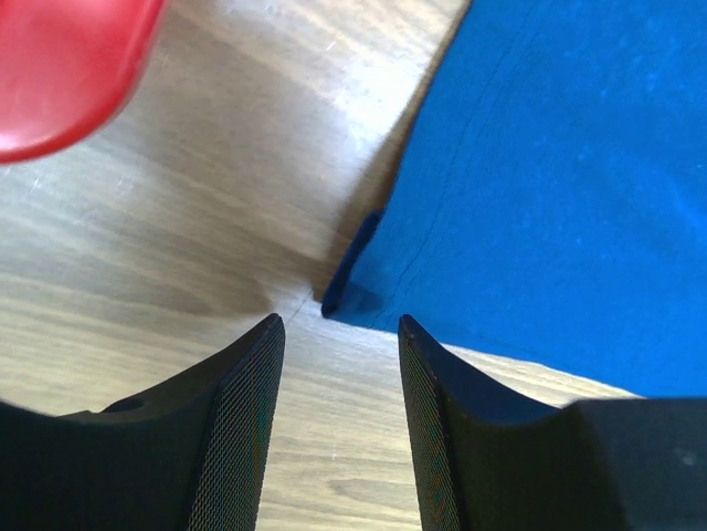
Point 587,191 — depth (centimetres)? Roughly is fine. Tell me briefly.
The camera sees point 587,191 at a depth of 18 centimeters.

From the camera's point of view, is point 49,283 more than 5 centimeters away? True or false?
True

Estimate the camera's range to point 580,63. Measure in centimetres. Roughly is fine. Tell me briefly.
The camera's distance to point 580,63 comes out to 15 centimeters.

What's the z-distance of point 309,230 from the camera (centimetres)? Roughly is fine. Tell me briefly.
Point 309,230 lies at roughly 15 centimeters from the camera.

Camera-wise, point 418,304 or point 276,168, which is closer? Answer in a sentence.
In the depth comparison of point 418,304 and point 276,168, the closer one is point 276,168.

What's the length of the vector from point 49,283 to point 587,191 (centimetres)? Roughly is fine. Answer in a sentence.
Point 587,191 lies at a distance from point 49,283 of about 20 centimeters.

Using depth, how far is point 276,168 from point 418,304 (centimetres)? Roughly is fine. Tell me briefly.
The distance from point 276,168 to point 418,304 is 8 centimeters.

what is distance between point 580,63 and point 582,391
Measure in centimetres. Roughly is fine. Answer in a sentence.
The vector from point 580,63 to point 582,391 has a length of 17 centimeters.

